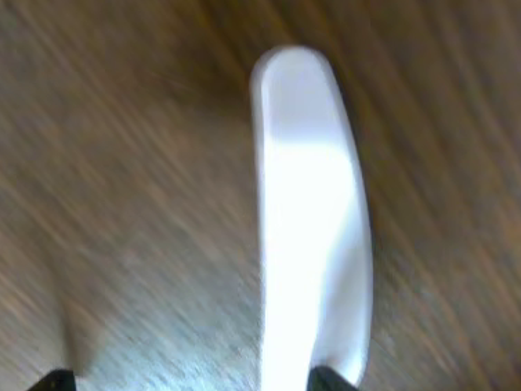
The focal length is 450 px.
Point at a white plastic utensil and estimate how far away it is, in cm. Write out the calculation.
Pixel: (311, 191)
Edges: (261, 263), (370, 262)
Size in pixels = sqrt((370 - 261)^2 + (263 - 262)^2) = 109 px
Real size ≈ 2.1 cm
Distance from the camera = focal length * real size / size in pixels = 450 * 2.1 / 109 = 8.7 cm
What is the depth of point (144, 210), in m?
0.085
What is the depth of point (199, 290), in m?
0.092
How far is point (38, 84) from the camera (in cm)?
7.6
